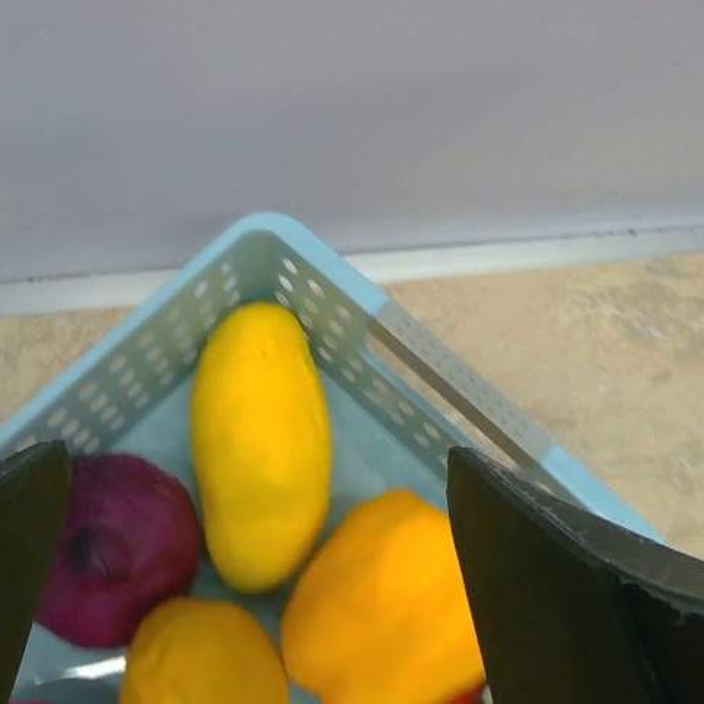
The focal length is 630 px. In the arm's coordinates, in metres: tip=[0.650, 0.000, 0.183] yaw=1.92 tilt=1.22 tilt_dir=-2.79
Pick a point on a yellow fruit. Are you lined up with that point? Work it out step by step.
Yellow fruit: pixel (258, 399)
Spot straight below the gripper: (259, 518)
Offset right in the picture ≈ -0.002 m
Offset up in the picture ≈ 0.047 m
Picture right, in the arm's axes = (cos(yaw), sin(yaw)) = (cos(1.92), sin(1.92)) = (-0.342, 0.940)
Picture up, in the arm's axes = (-sin(yaw), cos(yaw)) = (-0.940, -0.342)
Move = offset right × picture right + offset up × picture up = -0.002 × (-0.342, 0.940) + 0.047 × (-0.940, -0.342) = (-0.043, -0.018) m
Goal = tip + move = (0.650, 0.000) + (-0.043, -0.018) = (0.607, -0.018) m
Distance to move = √((-0.043)² + (-0.018)²) = 0.047 m
Lined up (within 0.02 m)? 0.047 ≥ 0.02, so no
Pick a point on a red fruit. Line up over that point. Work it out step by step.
Red fruit: pixel (129, 541)
Spot straight below the gripper: (259, 518)
Offset right in the picture ≈ -0.049 m
Offset up in the picture ≈ -0.009 m
Picture right, in the arm's axes = (cos(yaw), sin(yaw)) = (cos(1.92), sin(1.92)) = (-0.342, 0.940)
Picture up, in the arm's axes = (-sin(yaw), cos(yaw)) = (-0.940, -0.342)
Move = offset right × picture right + offset up × picture up = -0.049 × (-0.342, 0.940) + (-0.009) × (-0.940, -0.342) = (0.025, -0.043) m
Goal = tip + move = (0.650, 0.000) + (0.025, -0.043) = (0.675, -0.043) m
Distance to move = √(0.025² + (-0.043)²) = 0.050 m
Lined up before moving (within 0.02 m)? 0.050 ≥ 0.02, so no
